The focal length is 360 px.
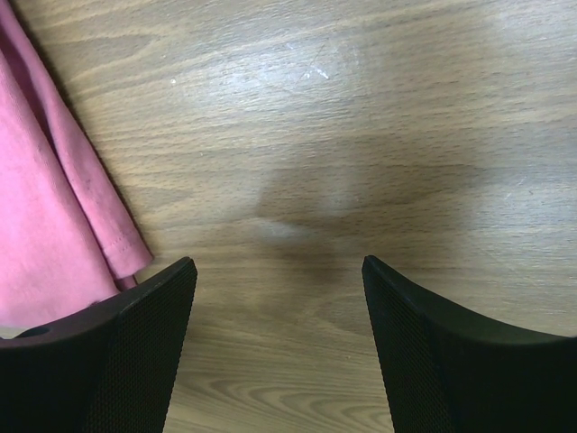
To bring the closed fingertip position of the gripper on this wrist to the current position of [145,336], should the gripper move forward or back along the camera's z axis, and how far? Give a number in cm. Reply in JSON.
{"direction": "back", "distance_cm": 4.9}

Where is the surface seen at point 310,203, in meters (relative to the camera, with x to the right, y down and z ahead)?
(0.009, -0.007, 0.160)

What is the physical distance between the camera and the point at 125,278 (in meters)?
0.21

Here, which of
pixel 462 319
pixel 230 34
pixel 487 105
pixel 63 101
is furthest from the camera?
pixel 63 101

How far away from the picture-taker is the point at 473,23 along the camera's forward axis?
4.51 inches

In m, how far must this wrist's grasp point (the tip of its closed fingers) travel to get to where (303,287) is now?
0.04

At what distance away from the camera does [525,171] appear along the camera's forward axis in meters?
0.12

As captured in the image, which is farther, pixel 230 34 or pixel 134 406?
pixel 230 34

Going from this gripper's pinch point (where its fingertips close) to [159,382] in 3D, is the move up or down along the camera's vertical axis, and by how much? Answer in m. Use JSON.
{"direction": "down", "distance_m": 0.031}

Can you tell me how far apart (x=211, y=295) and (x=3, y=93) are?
0.464 ft

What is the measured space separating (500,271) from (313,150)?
0.295 ft

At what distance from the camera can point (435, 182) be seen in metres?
0.14

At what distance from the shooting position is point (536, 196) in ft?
0.42

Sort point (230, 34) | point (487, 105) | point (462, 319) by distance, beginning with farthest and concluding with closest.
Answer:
point (230, 34) > point (487, 105) > point (462, 319)

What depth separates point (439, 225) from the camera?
0.14 meters

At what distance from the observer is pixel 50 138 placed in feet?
0.59

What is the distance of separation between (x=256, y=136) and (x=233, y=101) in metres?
0.02

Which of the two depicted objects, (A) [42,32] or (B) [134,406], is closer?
(B) [134,406]

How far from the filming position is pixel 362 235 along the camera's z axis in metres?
0.16

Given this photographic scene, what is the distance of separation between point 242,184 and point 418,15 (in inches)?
3.83

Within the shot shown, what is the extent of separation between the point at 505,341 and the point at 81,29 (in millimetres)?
205

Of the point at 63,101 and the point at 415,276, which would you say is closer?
the point at 415,276

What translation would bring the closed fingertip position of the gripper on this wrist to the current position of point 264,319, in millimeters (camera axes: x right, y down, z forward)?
(-9, 36, 46)

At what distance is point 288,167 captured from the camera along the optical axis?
0.16 metres

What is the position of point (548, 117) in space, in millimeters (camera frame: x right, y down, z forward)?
(86, -34, 117)

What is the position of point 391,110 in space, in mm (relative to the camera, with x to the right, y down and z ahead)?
(38, -41, 133)

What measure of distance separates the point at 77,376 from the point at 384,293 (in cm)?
8.8
